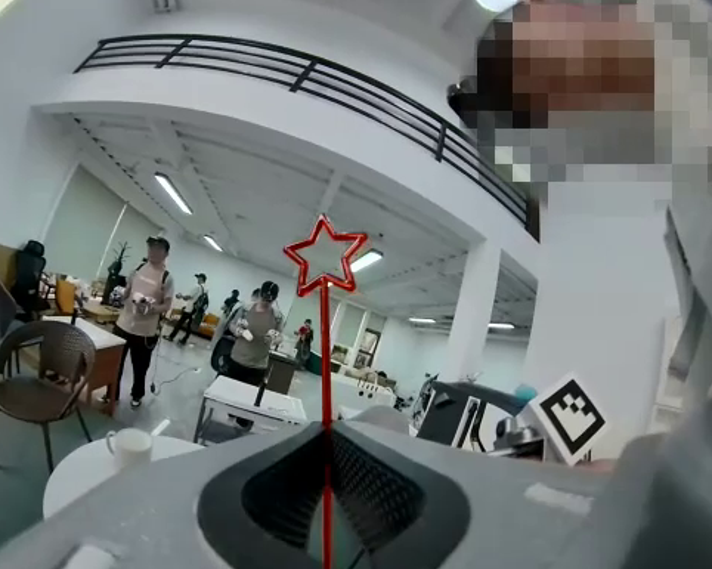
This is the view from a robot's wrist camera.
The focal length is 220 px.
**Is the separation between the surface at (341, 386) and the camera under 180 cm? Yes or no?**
no

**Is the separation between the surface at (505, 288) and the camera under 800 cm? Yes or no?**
yes

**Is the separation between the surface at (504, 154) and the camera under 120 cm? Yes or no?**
no

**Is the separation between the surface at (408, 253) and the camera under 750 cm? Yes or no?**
yes

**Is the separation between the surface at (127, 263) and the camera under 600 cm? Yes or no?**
yes

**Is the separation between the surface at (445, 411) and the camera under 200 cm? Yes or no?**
yes

